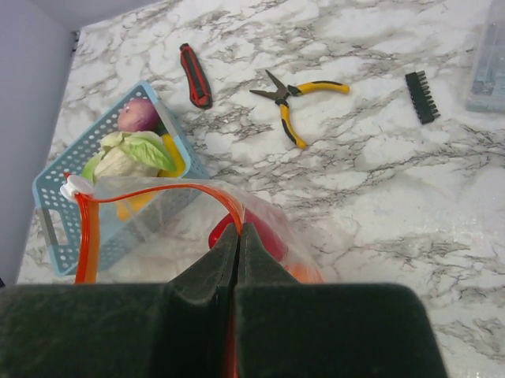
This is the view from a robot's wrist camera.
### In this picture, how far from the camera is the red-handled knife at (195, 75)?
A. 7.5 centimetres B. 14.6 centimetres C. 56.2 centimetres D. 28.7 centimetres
C.

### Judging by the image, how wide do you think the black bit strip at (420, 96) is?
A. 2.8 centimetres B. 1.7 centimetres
A.

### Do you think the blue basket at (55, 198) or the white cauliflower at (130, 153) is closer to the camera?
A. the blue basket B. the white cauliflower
B.

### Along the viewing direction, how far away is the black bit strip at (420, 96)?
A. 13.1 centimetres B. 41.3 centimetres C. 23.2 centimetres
B.

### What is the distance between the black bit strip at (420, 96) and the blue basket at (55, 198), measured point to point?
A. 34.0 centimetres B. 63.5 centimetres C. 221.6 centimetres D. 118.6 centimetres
B.

